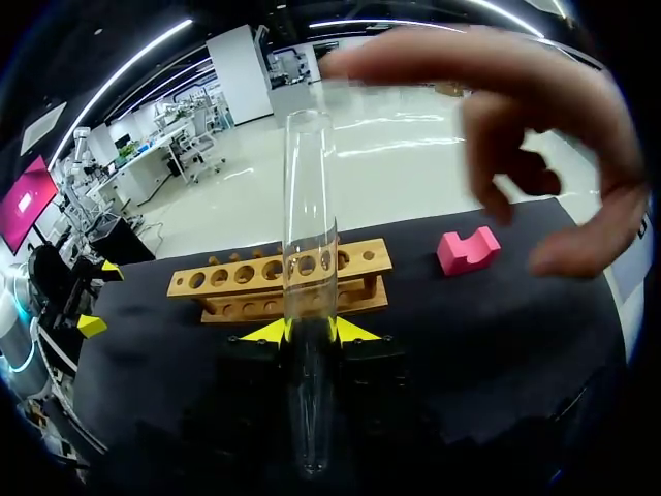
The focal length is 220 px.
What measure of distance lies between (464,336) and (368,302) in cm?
12.3

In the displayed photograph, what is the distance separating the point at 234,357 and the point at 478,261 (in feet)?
0.933

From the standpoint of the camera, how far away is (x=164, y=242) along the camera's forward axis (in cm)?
177.1

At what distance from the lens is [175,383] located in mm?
194

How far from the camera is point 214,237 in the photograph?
5.443 ft

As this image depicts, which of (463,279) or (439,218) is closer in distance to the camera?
(463,279)

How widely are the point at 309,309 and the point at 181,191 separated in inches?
122.35

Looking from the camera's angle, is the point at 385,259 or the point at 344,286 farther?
the point at 344,286

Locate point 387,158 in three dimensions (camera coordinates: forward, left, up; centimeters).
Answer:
(206.2, -72.6, 84.8)

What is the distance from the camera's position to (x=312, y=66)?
467.0 centimetres

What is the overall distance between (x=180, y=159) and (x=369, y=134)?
2.572 meters

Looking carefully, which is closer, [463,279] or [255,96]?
[463,279]

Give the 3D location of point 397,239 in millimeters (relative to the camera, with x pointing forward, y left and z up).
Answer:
(300, -115, 2)

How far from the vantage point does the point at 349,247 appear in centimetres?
19.8

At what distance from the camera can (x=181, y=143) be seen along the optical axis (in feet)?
8.144

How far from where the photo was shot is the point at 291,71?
14.594ft

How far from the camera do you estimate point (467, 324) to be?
19.2 centimetres

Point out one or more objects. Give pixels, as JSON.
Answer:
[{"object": "glass test tube", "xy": [311, 228]}]
